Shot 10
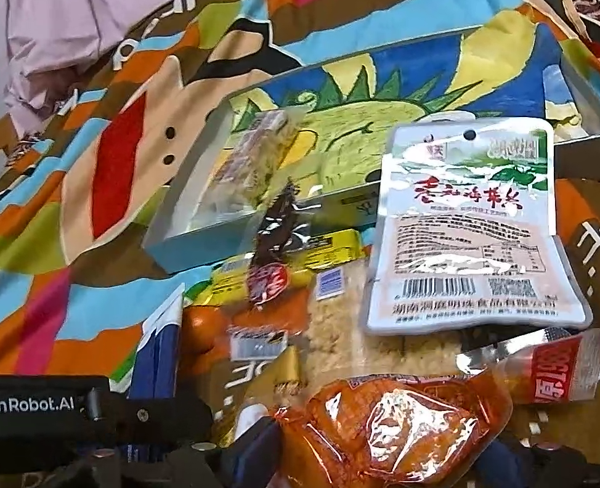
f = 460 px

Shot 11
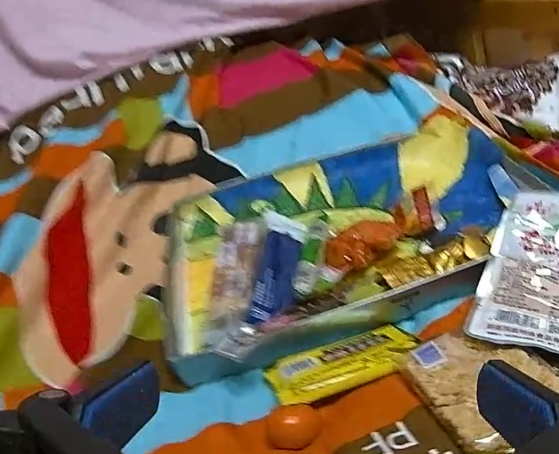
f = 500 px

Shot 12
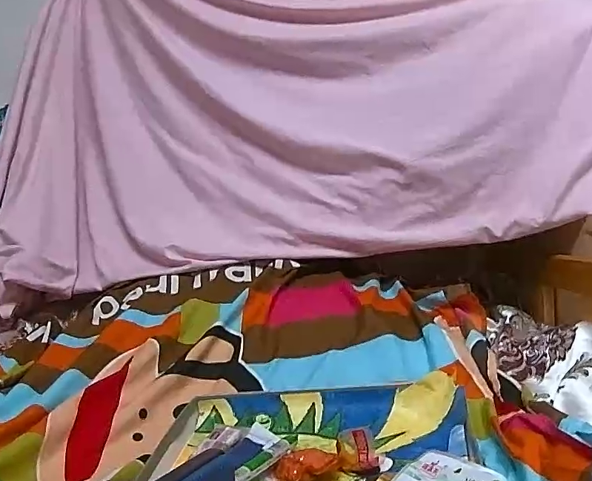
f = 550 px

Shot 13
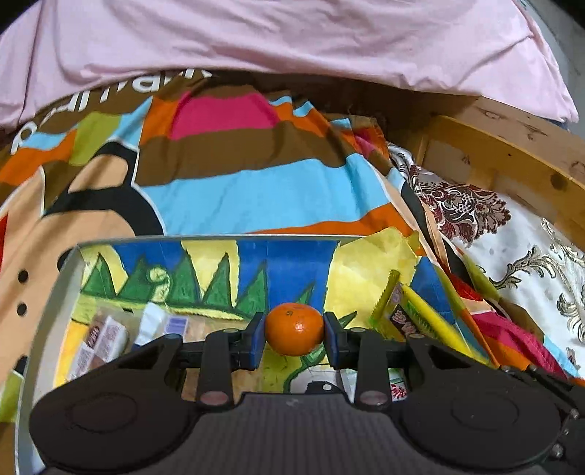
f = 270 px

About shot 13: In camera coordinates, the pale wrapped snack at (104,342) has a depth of 0.16 meters.
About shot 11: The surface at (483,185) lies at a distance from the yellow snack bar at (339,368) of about 0.28 meters.
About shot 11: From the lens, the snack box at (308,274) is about 0.39 meters away.
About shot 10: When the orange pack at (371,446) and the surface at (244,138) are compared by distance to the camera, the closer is the orange pack at (371,446).
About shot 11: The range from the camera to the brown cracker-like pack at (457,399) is 0.27 meters.
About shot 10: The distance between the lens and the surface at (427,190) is 0.25 meters.
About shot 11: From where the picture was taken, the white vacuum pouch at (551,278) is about 0.33 meters away.
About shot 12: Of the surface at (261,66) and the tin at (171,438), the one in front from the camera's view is the tin at (171,438).
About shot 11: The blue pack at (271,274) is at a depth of 0.43 meters.
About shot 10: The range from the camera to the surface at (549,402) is 0.15 meters.
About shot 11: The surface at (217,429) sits 0.32 meters from the camera.
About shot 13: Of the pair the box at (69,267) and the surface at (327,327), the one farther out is the box at (69,267).
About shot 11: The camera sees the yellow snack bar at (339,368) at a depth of 0.33 meters.
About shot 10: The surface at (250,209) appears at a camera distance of 0.37 meters.
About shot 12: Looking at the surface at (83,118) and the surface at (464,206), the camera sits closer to the surface at (464,206).
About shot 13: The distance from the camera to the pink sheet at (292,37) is 0.34 meters.
